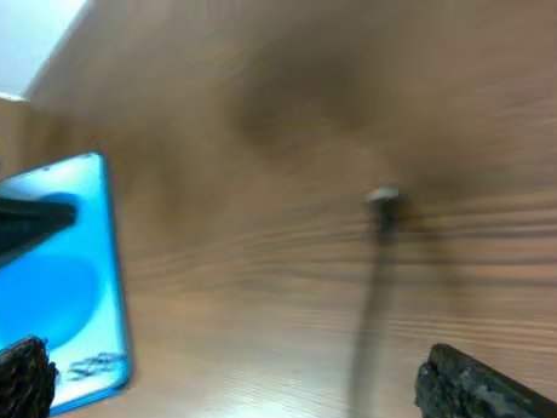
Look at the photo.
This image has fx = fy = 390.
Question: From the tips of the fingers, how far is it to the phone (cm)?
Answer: 14.6

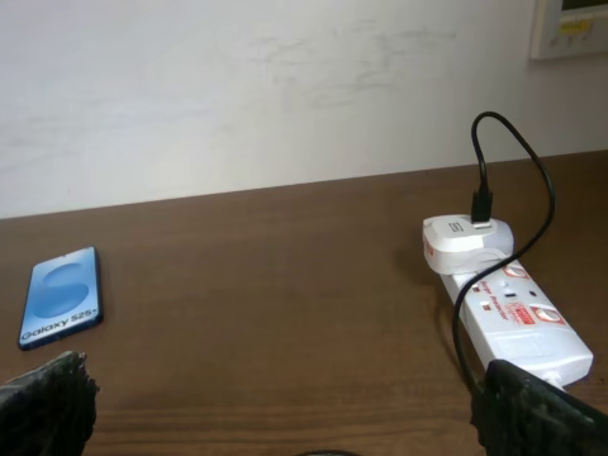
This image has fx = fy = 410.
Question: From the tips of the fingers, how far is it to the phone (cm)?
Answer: 38.9

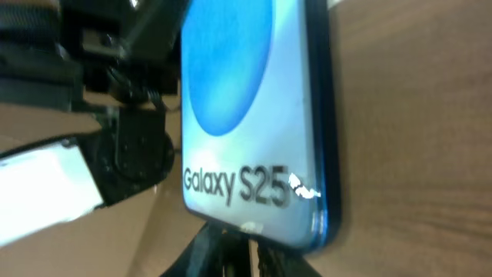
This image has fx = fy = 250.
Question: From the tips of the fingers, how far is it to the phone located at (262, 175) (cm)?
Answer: 4.3

